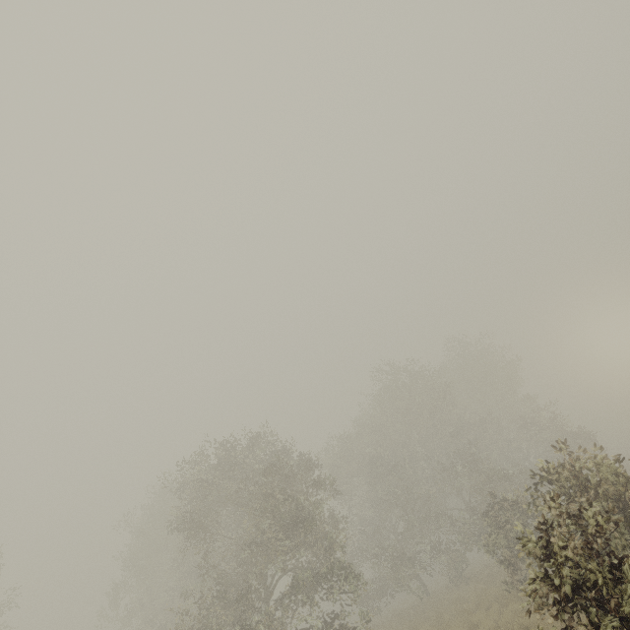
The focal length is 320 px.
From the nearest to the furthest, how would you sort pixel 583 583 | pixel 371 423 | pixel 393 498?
1. pixel 583 583
2. pixel 393 498
3. pixel 371 423

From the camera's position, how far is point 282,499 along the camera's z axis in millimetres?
14492

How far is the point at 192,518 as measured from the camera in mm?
15734

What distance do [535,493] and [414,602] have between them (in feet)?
89.8

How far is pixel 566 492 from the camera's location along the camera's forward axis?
334 inches

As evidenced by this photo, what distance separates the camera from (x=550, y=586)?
499 centimetres

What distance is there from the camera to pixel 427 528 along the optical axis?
26.3 metres

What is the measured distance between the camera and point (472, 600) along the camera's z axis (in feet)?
52.1

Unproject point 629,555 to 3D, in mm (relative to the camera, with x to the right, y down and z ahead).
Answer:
(4676, 3579, 4684)

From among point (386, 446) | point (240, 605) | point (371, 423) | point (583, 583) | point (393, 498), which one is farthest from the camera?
point (371, 423)

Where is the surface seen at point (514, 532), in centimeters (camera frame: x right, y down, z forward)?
(883, 962, 1396)

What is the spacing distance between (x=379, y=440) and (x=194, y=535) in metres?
17.1

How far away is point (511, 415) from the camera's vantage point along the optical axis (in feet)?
111

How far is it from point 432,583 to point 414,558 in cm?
1585

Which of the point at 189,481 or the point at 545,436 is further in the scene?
the point at 545,436

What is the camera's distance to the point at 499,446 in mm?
28797

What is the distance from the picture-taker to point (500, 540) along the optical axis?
14.3m

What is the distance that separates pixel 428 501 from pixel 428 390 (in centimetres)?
903

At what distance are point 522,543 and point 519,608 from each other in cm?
1021

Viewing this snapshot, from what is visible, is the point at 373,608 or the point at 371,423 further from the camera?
the point at 371,423

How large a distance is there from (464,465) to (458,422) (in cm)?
644

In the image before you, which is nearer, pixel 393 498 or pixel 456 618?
pixel 456 618
